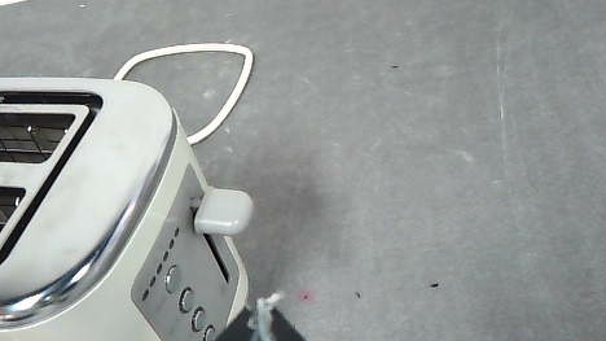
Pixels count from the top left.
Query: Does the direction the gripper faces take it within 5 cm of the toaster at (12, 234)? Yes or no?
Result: No
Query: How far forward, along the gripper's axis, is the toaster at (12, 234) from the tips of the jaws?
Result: Roughly 12.4 cm.
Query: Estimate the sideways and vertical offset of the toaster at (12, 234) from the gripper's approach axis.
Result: Left 11.4 cm, down 3.4 cm.
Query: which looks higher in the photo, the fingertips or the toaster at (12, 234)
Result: The toaster at (12, 234).
